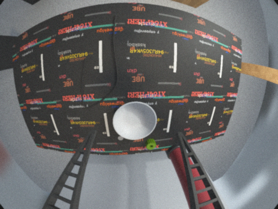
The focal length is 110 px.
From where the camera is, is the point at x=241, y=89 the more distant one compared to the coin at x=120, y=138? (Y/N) Y.
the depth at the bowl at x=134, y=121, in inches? It's 13.2 in away.
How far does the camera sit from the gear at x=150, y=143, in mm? About 355 mm from the camera.
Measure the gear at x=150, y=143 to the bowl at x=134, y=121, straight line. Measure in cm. That's roughly 10.1 cm.
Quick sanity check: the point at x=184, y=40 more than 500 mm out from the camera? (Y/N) N.
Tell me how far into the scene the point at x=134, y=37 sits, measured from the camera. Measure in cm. The depth is 24.8 cm.
